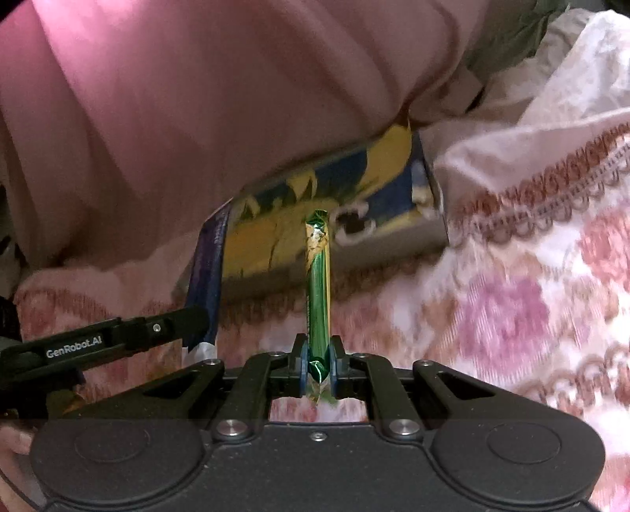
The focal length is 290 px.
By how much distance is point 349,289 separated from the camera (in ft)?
0.945

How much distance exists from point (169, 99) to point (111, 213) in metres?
0.433

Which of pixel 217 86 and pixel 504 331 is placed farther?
pixel 217 86

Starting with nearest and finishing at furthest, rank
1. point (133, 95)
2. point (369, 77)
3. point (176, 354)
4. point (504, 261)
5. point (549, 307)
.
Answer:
point (549, 307) → point (504, 261) → point (176, 354) → point (369, 77) → point (133, 95)

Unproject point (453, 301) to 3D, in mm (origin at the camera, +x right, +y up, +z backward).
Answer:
(103, -21, -209)

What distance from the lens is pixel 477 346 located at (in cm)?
17.9

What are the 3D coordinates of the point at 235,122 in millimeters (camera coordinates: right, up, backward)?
(-170, 312, -538)

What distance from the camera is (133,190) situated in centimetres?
63.8

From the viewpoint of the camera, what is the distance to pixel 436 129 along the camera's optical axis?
0.390 m

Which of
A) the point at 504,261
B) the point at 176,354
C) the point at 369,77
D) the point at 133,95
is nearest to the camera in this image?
the point at 504,261

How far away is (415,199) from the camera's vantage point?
29.4cm

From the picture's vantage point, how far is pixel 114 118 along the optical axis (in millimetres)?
495

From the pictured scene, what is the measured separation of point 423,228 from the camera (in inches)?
9.24

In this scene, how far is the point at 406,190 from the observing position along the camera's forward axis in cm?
33.5

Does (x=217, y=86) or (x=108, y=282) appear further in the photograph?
(x=108, y=282)

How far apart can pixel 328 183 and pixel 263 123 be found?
0.209m

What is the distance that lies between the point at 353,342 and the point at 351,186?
0.811 feet

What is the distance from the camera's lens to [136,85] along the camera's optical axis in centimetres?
46.1

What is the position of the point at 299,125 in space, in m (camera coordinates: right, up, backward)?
(-0.035, 0.274, -0.502)

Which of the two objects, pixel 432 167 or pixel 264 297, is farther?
pixel 264 297

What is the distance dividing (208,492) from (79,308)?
25.81 inches

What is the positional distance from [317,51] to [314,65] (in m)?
0.032

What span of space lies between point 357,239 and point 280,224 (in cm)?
20.7
